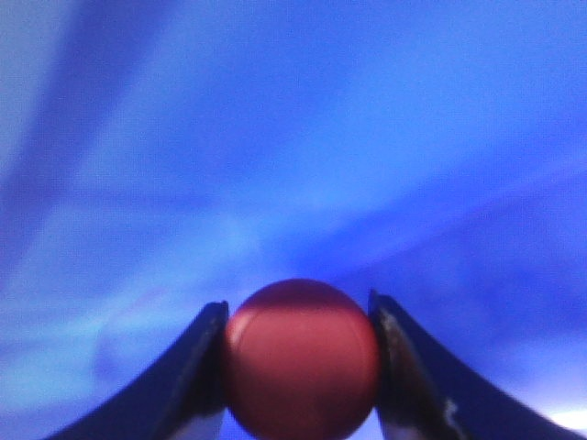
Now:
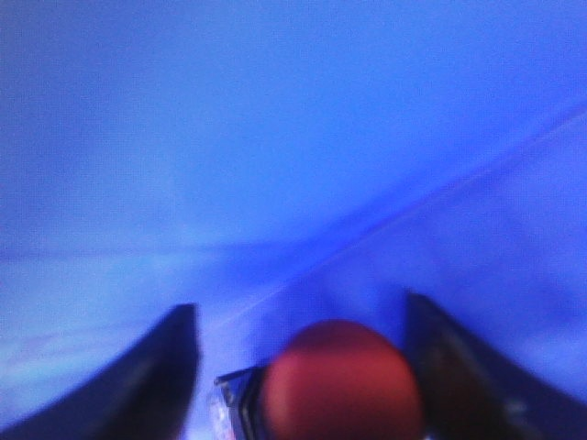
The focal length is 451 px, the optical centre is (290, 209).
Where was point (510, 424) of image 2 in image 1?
on the gripper
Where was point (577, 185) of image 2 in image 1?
out of view
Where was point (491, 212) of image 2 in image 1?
[584, 206]
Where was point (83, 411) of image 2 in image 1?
on the gripper
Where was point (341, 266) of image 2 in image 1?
[421, 251]
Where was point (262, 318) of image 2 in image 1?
hidden
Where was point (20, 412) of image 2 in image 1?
[105, 368]
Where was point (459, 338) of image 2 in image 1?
on the gripper
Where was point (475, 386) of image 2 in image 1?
on the gripper
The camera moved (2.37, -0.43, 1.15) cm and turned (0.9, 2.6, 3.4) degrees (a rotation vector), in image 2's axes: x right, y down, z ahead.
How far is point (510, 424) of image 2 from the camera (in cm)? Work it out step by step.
Match in image 1: it moves with the camera, so can't triangulate
Estimated depth ≈ 6.3 cm
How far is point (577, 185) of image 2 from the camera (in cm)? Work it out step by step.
Match in image 1: out of view, so can't triangulate
Estimated depth ≈ 10.7 cm
